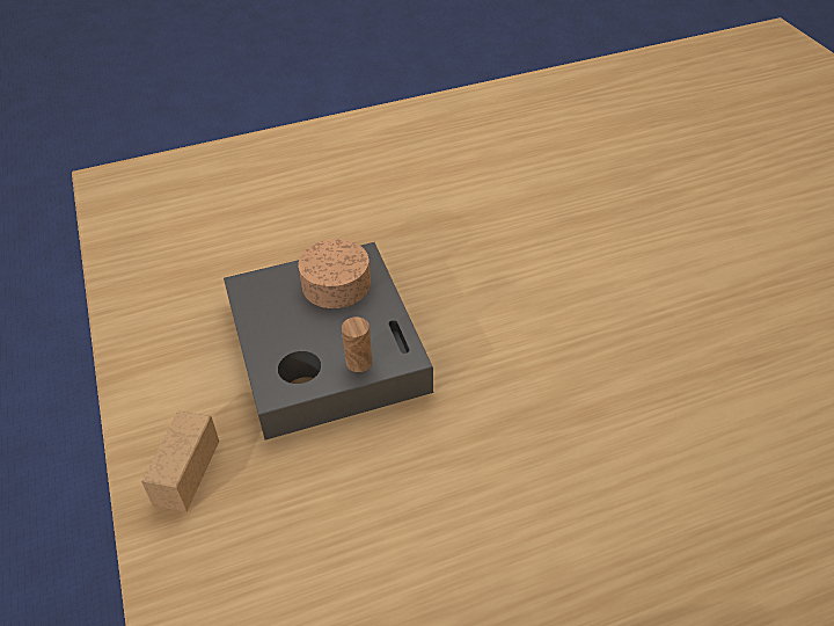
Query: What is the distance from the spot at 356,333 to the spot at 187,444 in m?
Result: 0.119
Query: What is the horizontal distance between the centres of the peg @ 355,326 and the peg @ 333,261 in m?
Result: 0.076
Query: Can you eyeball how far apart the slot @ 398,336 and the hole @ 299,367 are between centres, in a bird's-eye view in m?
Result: 0.068
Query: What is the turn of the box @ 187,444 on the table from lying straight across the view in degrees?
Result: 78
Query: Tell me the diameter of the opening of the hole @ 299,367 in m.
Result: 0.028
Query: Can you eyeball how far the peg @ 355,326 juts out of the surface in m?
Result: 0.033
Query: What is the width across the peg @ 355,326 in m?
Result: 0.017
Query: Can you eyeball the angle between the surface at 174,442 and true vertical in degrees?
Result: 90
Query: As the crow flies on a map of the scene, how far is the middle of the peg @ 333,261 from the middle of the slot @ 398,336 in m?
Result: 0.068
